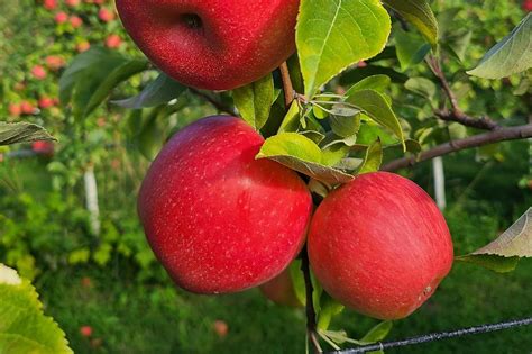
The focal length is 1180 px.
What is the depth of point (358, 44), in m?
0.481
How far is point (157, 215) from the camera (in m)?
0.559
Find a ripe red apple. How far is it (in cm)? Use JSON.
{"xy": [221, 208], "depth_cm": 54.4}
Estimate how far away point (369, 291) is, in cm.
55.5
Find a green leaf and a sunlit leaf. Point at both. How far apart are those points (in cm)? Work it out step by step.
Green leaf: pixel (301, 157), depth ~ 51.3 cm
Sunlit leaf: pixel (255, 101), depth ~ 56.5 cm
Difference across the image ~ 3.4 cm
Depth difference = 56.5 - 51.3 = 5.2 cm
Total distance = sqrt(difference across the image**2 + depth difference**2) = sqrt(3.4**2 + 5.2**2) = 6.2 cm
